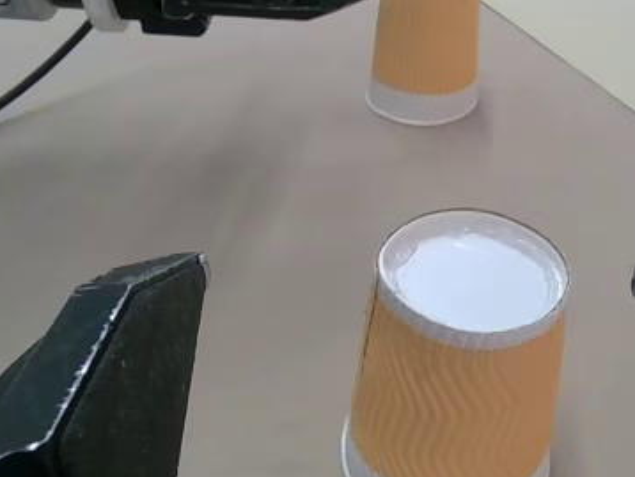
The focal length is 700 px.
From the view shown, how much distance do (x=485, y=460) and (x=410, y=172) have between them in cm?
20.3

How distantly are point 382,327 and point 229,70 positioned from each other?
1.013ft

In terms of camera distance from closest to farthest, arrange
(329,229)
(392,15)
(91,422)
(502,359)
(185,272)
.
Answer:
(91,422)
(185,272)
(502,359)
(329,229)
(392,15)

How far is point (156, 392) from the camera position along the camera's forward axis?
0.264ft

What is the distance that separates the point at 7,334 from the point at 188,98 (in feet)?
0.65

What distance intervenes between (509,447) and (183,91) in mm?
317

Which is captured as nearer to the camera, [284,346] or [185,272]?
[185,272]

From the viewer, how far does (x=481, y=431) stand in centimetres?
18.7

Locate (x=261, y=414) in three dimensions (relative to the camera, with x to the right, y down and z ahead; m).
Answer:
(-0.019, 0.062, 0.250)

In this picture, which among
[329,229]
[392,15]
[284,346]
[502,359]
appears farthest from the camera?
[392,15]

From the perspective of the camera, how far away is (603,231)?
331 millimetres

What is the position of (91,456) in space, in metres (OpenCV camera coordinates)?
(-0.020, 0.020, 0.064)

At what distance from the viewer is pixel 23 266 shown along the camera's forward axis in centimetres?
31.2

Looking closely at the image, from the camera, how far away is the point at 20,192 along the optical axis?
35.2 cm

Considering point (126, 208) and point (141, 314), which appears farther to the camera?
point (126, 208)

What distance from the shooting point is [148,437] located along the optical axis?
7.8cm

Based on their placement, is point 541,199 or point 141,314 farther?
point 541,199

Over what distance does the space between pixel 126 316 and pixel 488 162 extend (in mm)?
331

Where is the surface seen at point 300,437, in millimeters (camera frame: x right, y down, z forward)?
(-5, 69, 243)

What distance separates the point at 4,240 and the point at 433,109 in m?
0.24

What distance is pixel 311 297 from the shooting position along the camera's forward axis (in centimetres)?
29.7

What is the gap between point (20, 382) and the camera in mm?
65

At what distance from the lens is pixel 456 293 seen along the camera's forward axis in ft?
0.60
